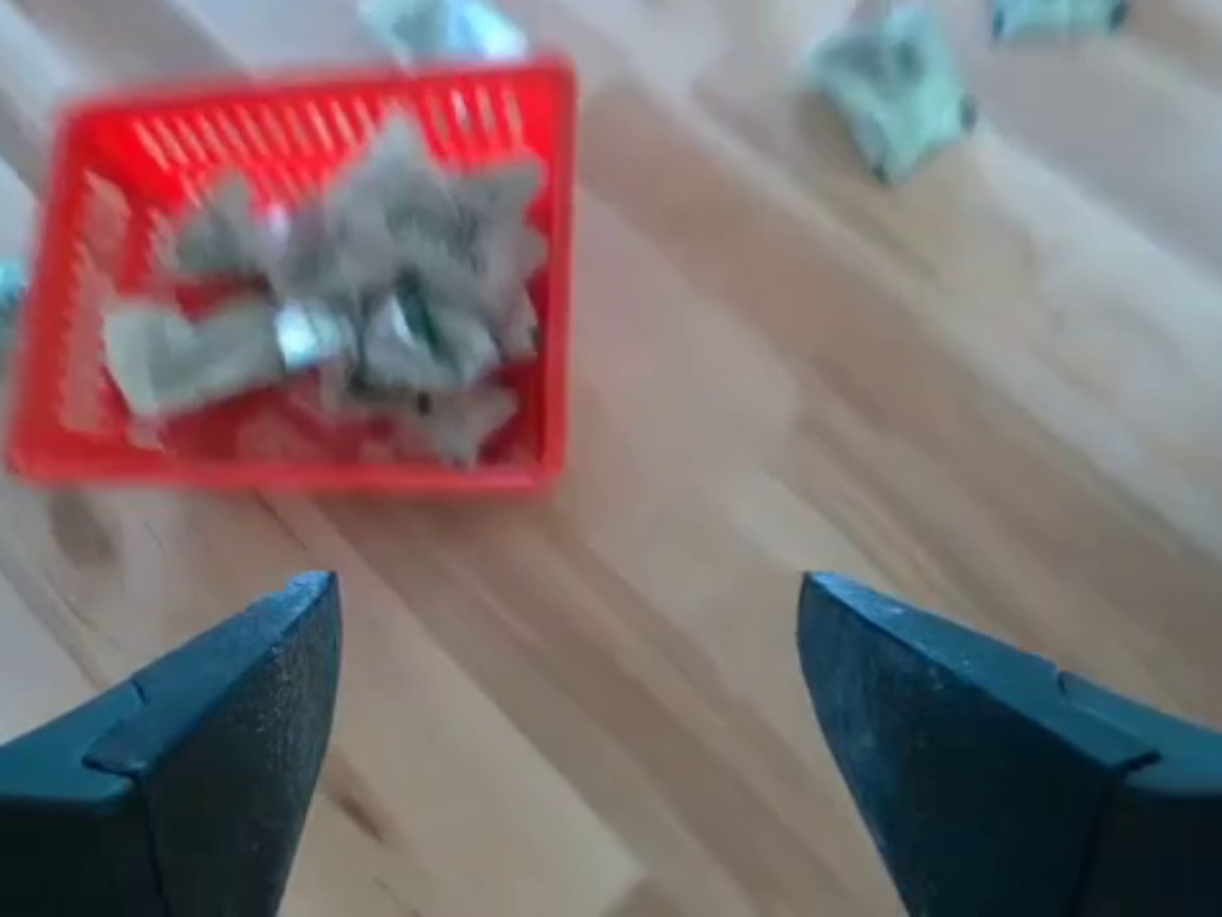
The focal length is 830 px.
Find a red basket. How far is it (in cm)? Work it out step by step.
Pixel: (146, 149)
Endpoints: (286, 486), (294, 79)
Span in pixels = √((294 − 286)² + (486 − 79)²) = 407 px
Physical span ≈ 11.2 cm
Distance = focal length × physical span / span in pixels = 830 × 11.2 / 407 = 22.8 cm
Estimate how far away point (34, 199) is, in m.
0.312
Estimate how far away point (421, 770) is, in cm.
24.5
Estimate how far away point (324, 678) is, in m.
0.098
